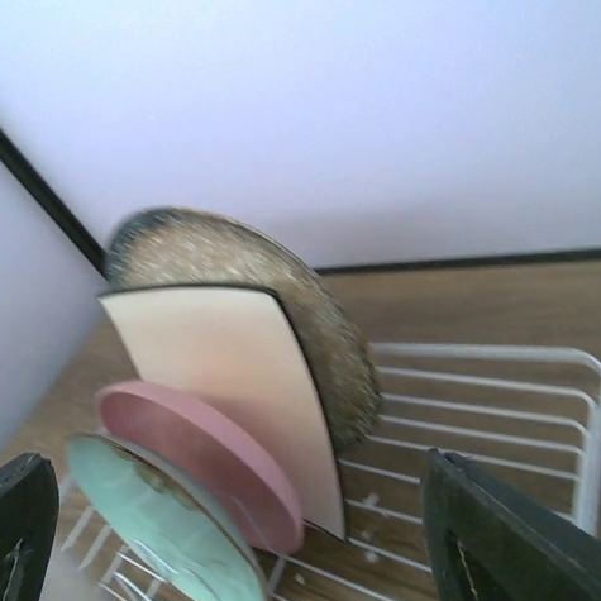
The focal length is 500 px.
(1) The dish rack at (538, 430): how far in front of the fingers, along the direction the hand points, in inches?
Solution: 9.6 inches.
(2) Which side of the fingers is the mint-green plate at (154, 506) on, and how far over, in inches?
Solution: Left 2.4 inches.
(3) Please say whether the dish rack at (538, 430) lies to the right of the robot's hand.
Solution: Yep.
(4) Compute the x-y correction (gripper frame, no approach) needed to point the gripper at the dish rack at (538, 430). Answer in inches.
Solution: Right 9.6 inches and down 7.4 inches.
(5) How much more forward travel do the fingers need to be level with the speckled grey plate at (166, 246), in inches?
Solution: 12.5 inches.
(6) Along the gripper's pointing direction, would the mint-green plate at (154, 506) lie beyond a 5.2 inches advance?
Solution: Yep.
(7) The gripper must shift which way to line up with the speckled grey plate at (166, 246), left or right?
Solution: Left.
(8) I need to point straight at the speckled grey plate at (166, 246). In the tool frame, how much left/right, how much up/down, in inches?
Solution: Left 2.3 inches and down 2.3 inches.
